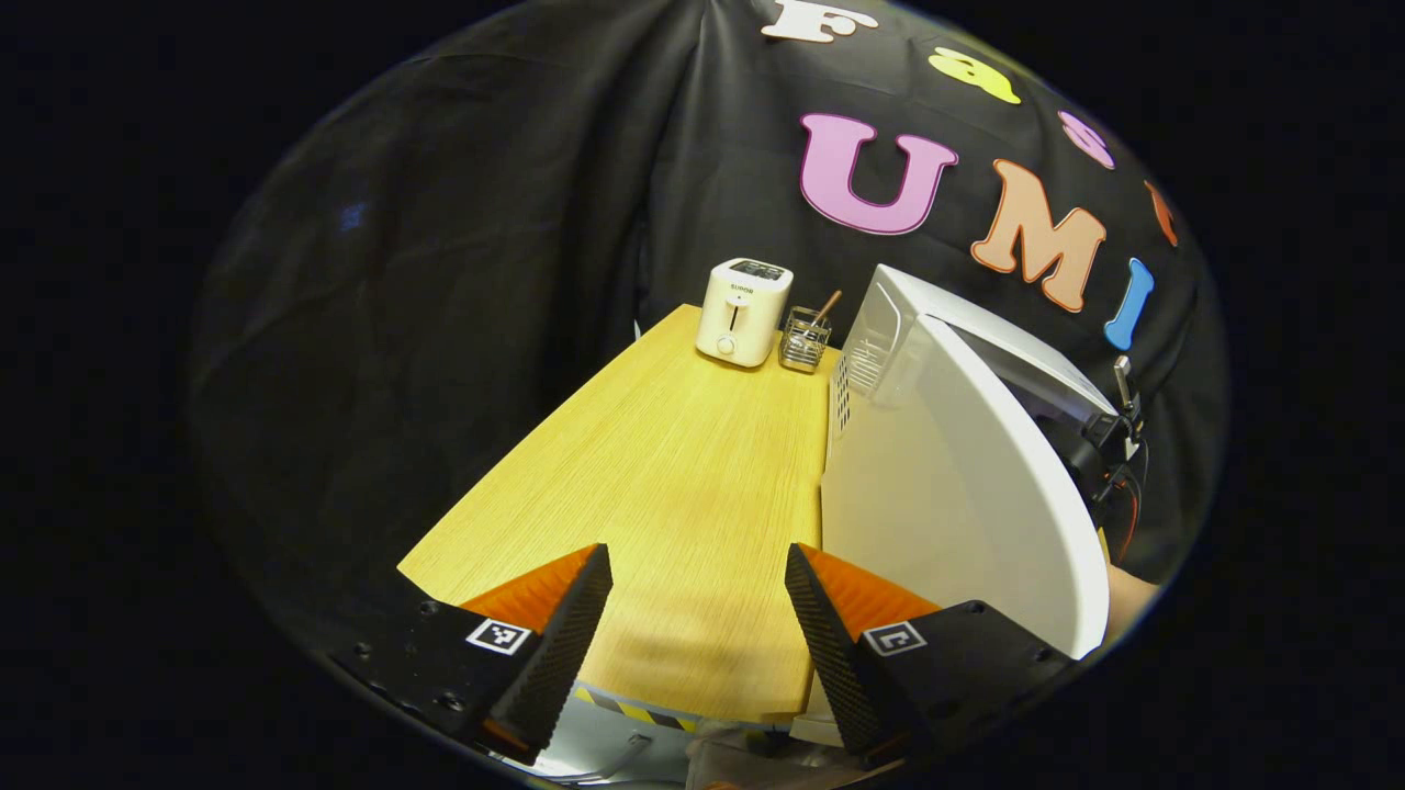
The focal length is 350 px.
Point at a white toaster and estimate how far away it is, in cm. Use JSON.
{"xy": [743, 311], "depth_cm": 50.5}
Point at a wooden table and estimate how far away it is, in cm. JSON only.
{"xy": [670, 472], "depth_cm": 36.1}
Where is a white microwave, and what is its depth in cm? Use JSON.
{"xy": [878, 329], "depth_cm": 36.1}
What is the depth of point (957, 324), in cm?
23.6
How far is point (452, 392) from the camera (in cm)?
38.8
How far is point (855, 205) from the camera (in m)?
0.56
